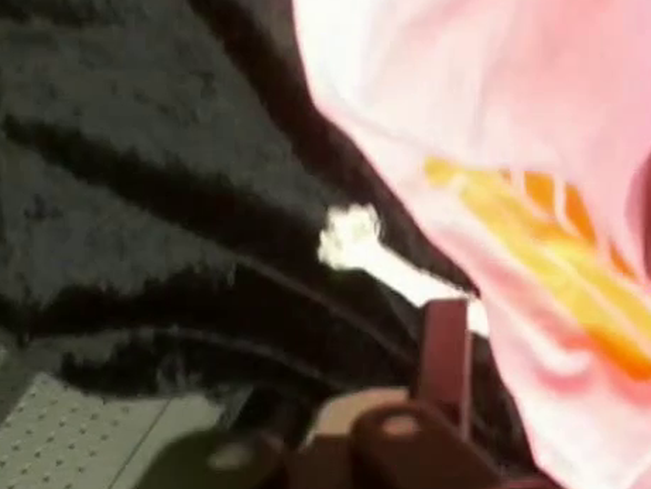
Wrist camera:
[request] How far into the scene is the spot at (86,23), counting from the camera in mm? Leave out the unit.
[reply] 416
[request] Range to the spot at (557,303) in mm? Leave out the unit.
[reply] 375
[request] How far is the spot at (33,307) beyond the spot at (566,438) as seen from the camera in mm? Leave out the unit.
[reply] 121
